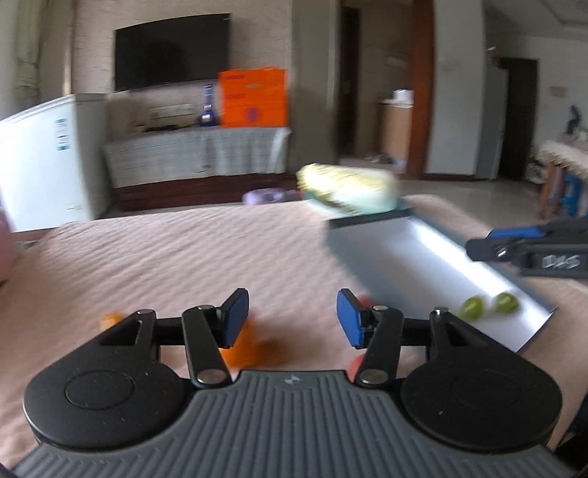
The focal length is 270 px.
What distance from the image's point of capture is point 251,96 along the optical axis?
153.7 centimetres

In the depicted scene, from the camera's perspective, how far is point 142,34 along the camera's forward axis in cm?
141.0

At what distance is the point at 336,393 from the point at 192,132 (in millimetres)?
1757

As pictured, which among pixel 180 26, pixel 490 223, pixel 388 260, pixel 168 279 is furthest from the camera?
pixel 490 223

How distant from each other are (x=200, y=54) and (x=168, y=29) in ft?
1.16

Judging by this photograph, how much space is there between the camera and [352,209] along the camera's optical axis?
519 millimetres

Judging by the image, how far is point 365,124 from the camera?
3.40 meters

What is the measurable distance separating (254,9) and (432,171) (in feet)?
7.50

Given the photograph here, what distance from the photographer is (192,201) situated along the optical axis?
1740 mm

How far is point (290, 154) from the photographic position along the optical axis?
215.0cm

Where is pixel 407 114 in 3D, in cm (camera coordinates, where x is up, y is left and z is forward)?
(133.9, -131.1, 276.5)

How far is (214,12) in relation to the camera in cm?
153.0

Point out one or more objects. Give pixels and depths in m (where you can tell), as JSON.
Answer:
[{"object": "grey-rimmed white tray", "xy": [412, 254], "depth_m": 0.387}, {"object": "teal plate", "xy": [362, 209]}, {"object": "red fruit", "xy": [355, 364]}]

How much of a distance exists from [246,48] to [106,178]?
1.43 m

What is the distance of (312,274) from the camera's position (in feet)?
1.14

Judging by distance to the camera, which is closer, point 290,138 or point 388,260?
point 388,260

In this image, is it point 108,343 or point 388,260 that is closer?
point 108,343

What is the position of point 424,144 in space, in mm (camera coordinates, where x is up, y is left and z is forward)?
(849, -1297, 2401)
